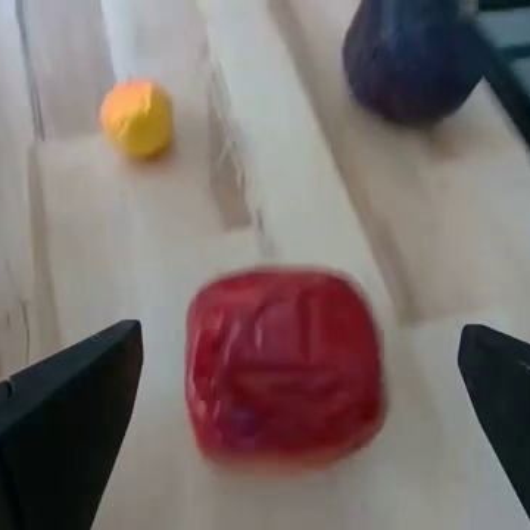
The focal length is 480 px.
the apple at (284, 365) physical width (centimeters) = 5.1
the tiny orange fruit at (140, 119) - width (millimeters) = 29
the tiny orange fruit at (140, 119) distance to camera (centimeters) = 19.3
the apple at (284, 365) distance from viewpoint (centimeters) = 12.2
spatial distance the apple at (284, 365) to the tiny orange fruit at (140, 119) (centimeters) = 12.4
